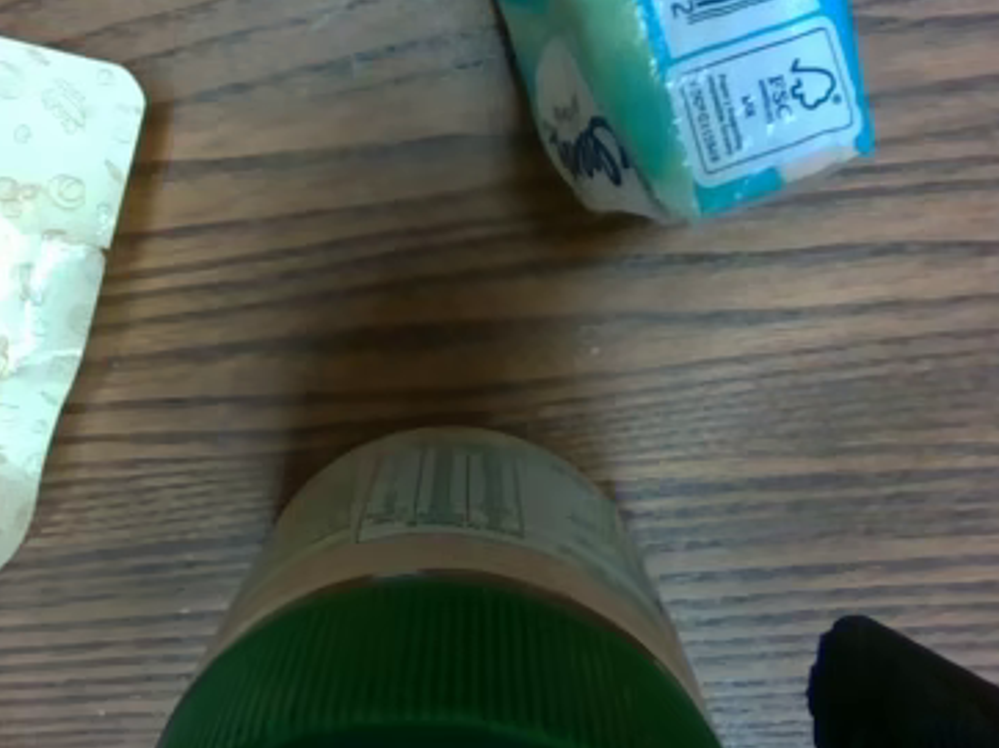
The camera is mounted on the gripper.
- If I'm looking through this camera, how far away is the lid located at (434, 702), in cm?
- 7.5 cm.
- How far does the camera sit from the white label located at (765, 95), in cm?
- It's 9.0 cm away.
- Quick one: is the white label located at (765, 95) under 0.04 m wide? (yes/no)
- yes
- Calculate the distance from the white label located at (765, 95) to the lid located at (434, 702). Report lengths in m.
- Straight line: 0.067 m.
